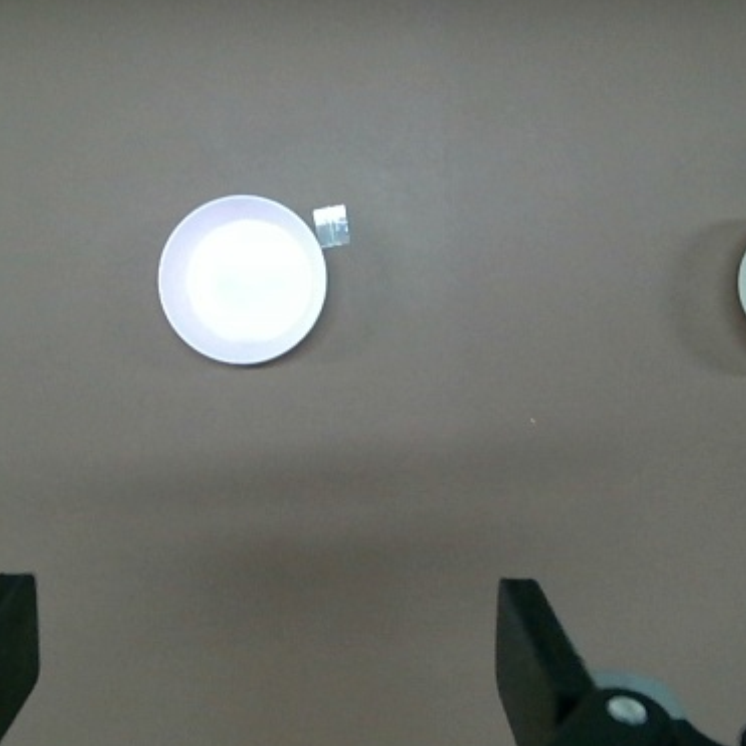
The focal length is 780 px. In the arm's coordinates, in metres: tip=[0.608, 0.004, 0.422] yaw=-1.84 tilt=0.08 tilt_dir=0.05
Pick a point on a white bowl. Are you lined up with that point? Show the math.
White bowl: pixel (244, 268)
Going straight down, the gripper lands at: (321, 372)
Gap right in the picture ≈ -0.057 m
Gap up in the picture ≈ 0.080 m
Picture right, in the arm's axes = (cos(yaw), sin(yaw)) = (cos(-1.84), sin(-1.84)) = (-0.266, -0.964)
Picture up, in the arm's axes = (-sin(yaw), cos(yaw)) = (0.964, -0.266)
Move = gap right × picture right + gap up × picture up = -0.057 × (-0.266, -0.964) + 0.080 × (0.964, -0.266) = (0.092, 0.034) m
Goal = tip + move = (0.608, 0.004) + (0.092, 0.034) = (0.700, 0.038) m
Distance to move = √(0.092² + 0.034²) = 0.098 m
Lined up (within 0.02 m)? 0.098 ≥ 0.02, so no
